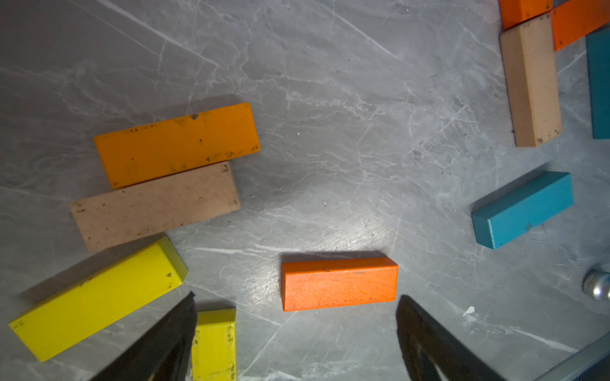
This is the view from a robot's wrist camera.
The lateral correction needed for the loose orange plank at column 340, row 284 is to the right.
The lateral correction needed for the yellow plank at column 215, row 343 is to the left.
The axial distance from the jaws to the loose orange plank at column 340, row 284 is 4.6 cm.
The camera sees the yellow plank at column 215, row 343 at a depth of 14.2 cm.
